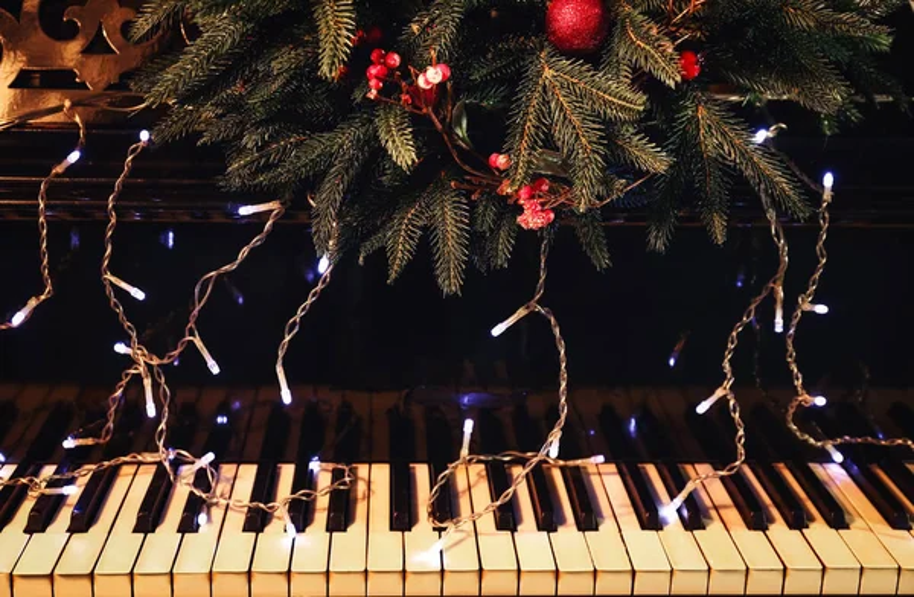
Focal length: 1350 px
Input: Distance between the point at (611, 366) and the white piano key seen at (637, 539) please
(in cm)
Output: 13.0 cm.
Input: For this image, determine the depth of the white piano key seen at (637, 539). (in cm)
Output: 90.7 cm.
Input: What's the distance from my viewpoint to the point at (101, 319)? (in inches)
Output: 36.9 in.
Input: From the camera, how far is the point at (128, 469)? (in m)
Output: 0.951 m.
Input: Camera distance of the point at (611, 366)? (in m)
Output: 0.970 m.
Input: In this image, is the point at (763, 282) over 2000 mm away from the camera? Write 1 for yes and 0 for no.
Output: 0
